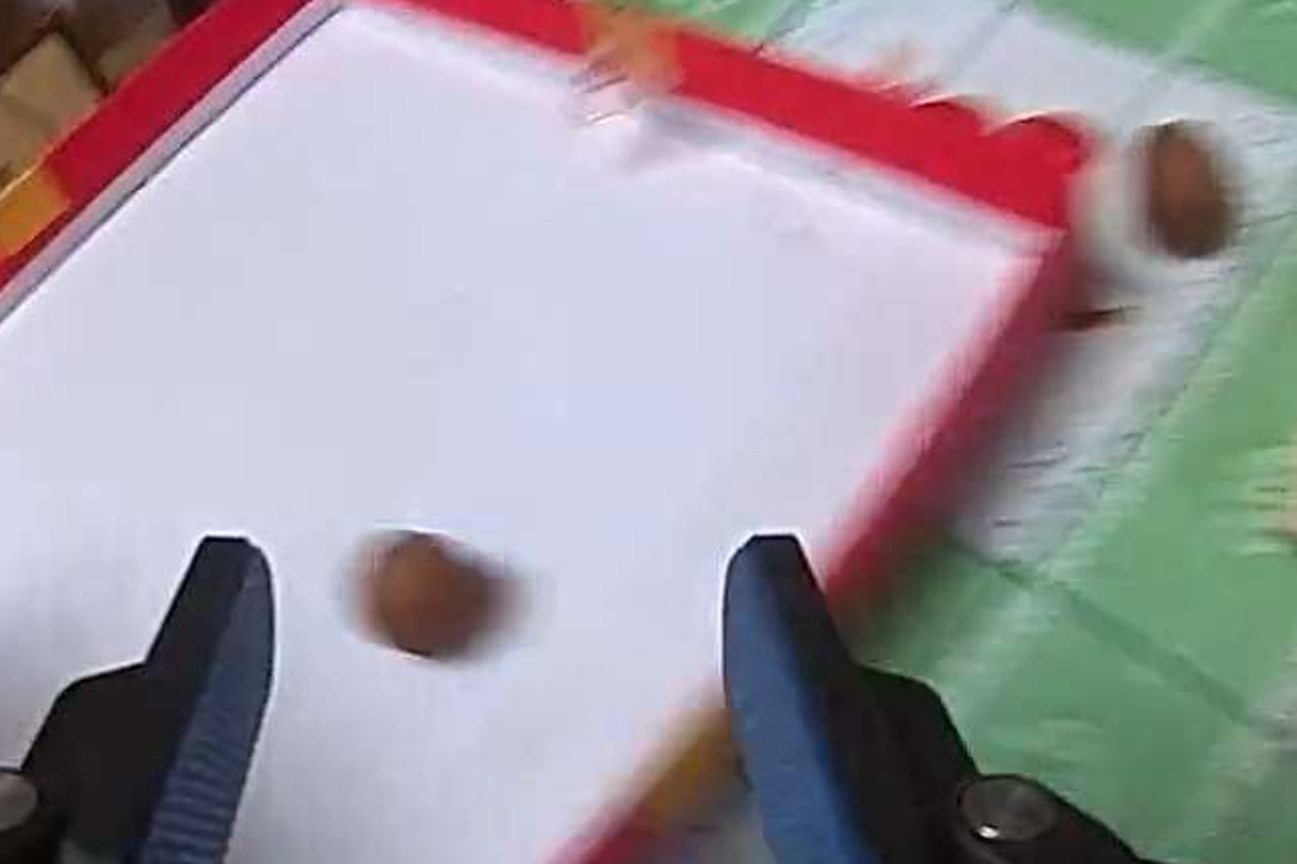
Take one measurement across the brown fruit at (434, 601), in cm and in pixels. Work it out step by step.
Real span: about 2.7 cm
Edge pixels: (358, 563), (490, 629)
Span in the image = sqrt((490 - 358)^2 + (629 - 563)^2) = 148 px
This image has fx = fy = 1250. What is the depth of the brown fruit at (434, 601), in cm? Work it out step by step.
Distance = focal length * real span / span in the image = 1250 * 2.7 / 148 = 22.8 cm
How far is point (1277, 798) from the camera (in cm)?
15.2
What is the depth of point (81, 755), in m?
0.086
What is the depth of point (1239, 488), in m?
0.190
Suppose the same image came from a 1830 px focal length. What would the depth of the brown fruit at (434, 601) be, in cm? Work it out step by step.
Distance = focal length * real span / span in the image = 1830 * 2.7 / 148 = 33.4 cm
